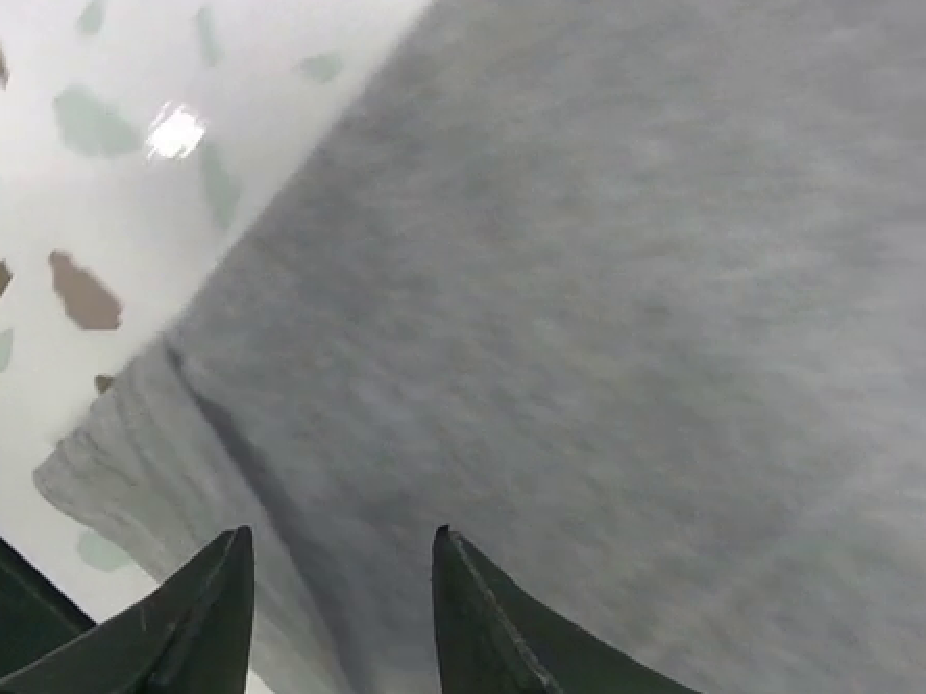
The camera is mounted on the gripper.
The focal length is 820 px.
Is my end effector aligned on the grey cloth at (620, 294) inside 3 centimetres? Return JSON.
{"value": false}
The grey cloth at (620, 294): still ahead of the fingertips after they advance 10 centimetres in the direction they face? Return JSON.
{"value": false}
